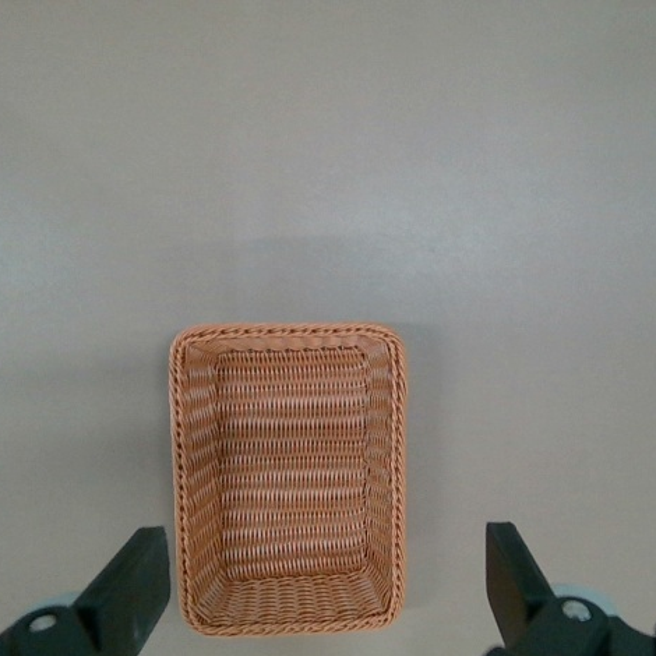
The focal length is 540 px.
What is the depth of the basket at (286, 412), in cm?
59.6
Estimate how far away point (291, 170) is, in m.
0.597
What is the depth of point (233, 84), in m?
0.585
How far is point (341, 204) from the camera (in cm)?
60.4
